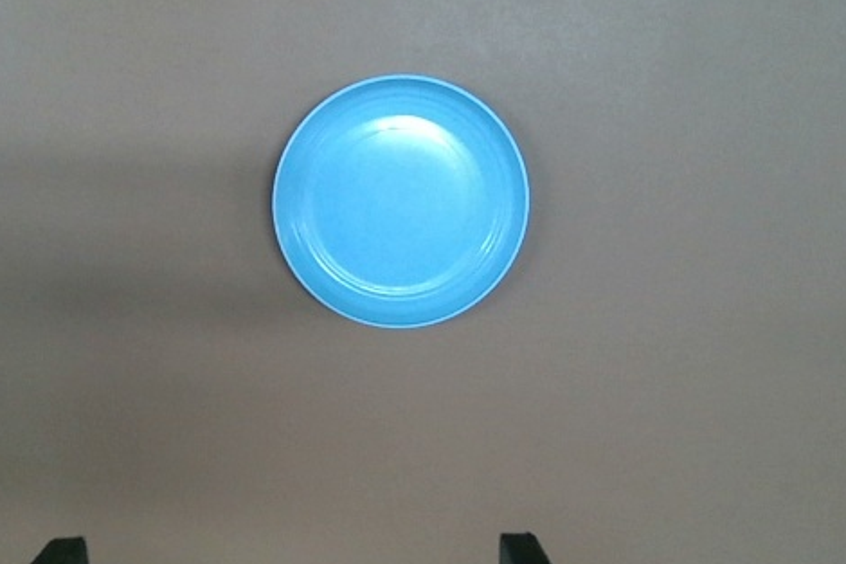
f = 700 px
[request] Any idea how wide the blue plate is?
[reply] about 7.8 inches
